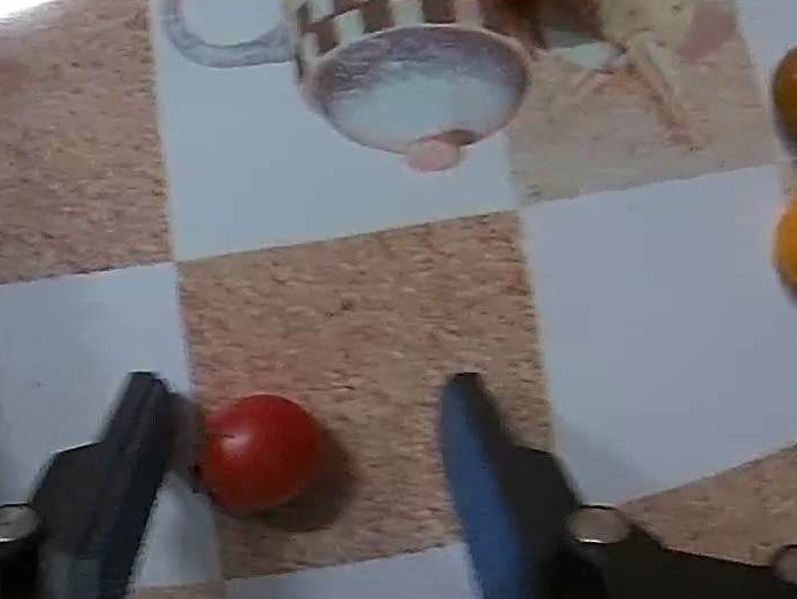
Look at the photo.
Prompt: Suppose a sheet of paper hides the photo's left half. Would most of the small red tomato at pixel (262,446) be hidden?
Response: Yes

Prompt: In an upside-down mirrored copy of this picture, flipped only top to bottom, which half holds the small red tomato at pixel (262,446): left or right?
Response: Left

